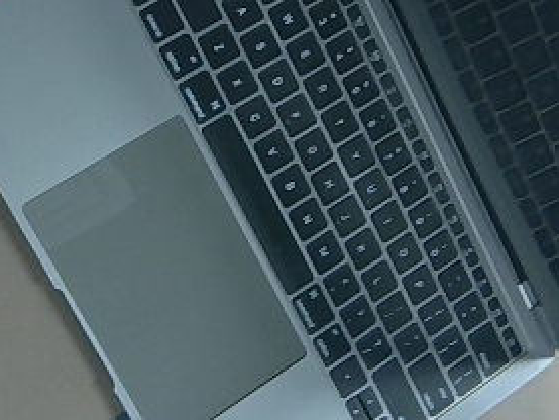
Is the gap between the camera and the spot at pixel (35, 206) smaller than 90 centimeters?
Yes.

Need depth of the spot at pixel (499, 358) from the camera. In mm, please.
About 522 millimeters from the camera.

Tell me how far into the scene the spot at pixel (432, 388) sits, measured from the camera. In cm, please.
Its depth is about 50.9 centimeters.

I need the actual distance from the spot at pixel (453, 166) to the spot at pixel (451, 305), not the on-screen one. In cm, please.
About 7.3 centimeters, straight-line.

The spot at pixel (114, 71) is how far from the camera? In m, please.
Looks like 0.420 meters.

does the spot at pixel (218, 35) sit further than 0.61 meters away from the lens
No.

